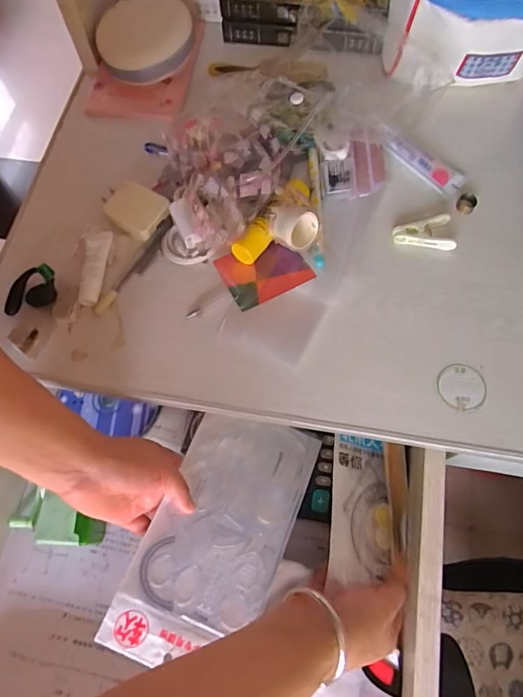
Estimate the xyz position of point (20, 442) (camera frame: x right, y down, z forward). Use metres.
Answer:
(-0.177, 0.069, 0.343)

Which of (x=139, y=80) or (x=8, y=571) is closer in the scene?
(x=8, y=571)

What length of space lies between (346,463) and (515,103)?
17.32 inches

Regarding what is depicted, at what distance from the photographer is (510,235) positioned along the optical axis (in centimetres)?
44.8

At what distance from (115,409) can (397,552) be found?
12.30 inches

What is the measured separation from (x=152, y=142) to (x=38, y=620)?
50.4 centimetres

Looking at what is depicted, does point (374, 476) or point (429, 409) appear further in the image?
point (374, 476)

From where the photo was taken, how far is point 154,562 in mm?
404

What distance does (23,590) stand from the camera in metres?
0.469

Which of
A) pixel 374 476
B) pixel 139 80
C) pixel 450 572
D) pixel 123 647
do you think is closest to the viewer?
pixel 123 647

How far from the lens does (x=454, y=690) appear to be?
1.620 ft

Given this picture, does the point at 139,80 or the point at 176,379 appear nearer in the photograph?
the point at 176,379

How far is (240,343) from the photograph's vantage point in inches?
16.37

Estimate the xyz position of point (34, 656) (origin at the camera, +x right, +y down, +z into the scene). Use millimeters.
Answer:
(-219, 298, 449)

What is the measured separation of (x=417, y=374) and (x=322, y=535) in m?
0.199

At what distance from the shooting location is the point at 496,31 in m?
0.443

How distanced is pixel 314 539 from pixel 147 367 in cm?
24.7

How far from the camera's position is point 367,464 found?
1.442 ft

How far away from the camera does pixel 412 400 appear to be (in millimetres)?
395

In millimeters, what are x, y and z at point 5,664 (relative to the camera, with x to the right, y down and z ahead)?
(-246, 303, 446)

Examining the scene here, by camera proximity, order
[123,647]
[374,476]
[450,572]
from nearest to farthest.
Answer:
[123,647] → [374,476] → [450,572]

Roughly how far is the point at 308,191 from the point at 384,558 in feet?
1.133

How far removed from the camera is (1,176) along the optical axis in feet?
5.283
